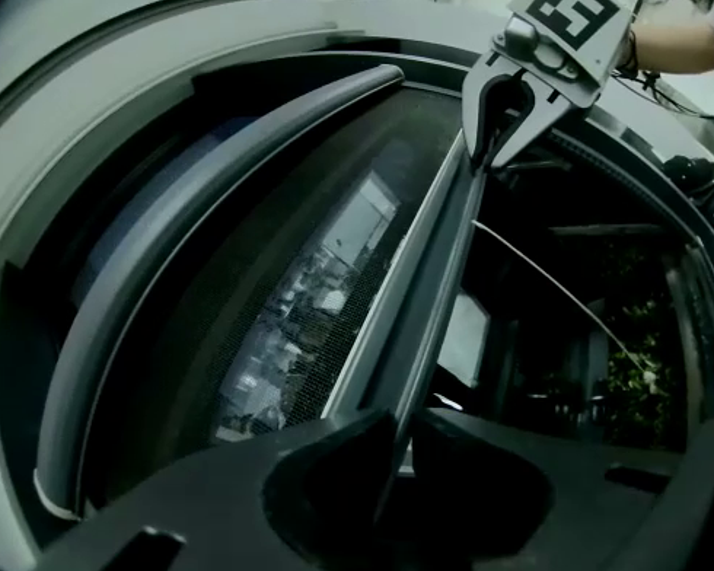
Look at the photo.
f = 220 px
In the depth comparison of the point at (469, 142) and the point at (244, 366), the closer one is the point at (244, 366).
The image puts the point at (209, 306) at a depth of 147 millimetres.
The range from the camera to the point at (315, 303) is 140 millimetres.
Going straight from the point at (315, 303) to the point at (469, 142) covers 202 millimetres.
